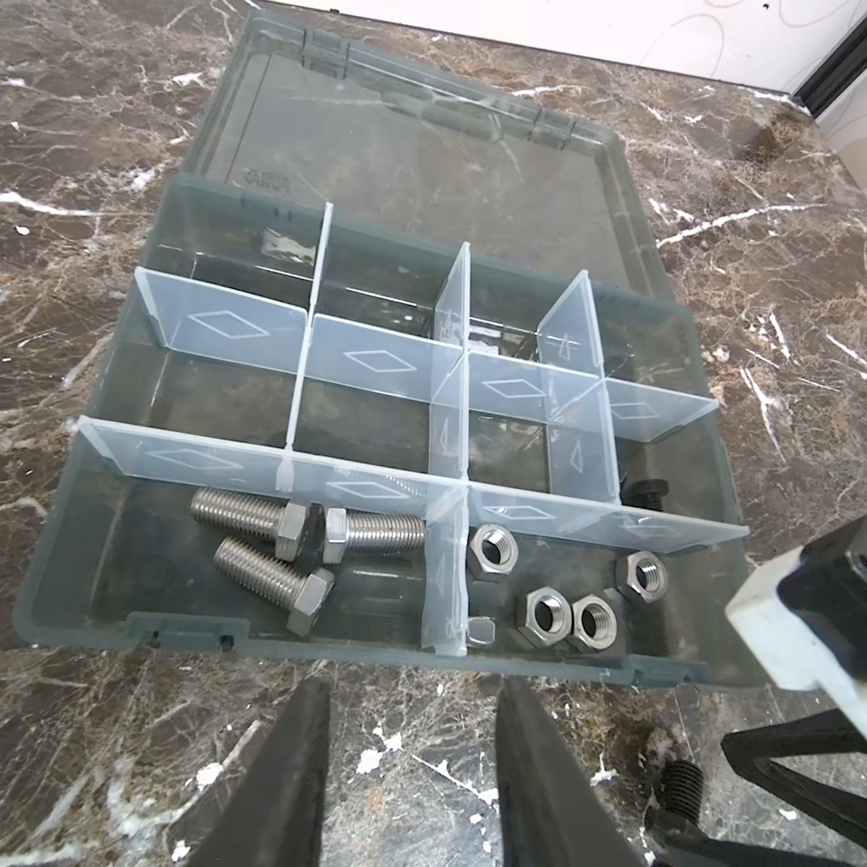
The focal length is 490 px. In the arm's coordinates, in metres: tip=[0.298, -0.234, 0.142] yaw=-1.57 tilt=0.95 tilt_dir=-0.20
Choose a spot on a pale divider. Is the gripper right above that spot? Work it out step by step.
Pale divider: pixel (444, 571)
Going straight down, the gripper lands at: (323, 700)
Offset right in the picture ~ 0.043 m
Offset up in the picture ~ 0.046 m
Picture right, in the arm's axes = (cos(yaw), sin(yaw)) = (cos(-1.57), sin(-1.57)) = (0.001, -1.000)
Picture up, in the arm's axes = (-sin(yaw), cos(yaw)) = (1.000, 0.001)
Move = offset right * picture right + offset up * picture up = 0.043 * (0.001, -1.000) + 0.046 * (1.000, 0.001) = (0.046, -0.043) m
Goal = tip + move = (0.298, -0.234) + (0.046, -0.043) = (0.344, -0.277) m
Distance to move = sqrt(0.046**2 + (-0.043)**2) = 0.063 m
Lined up (within 0.02 m)? 0.063 >= 0.02, so no
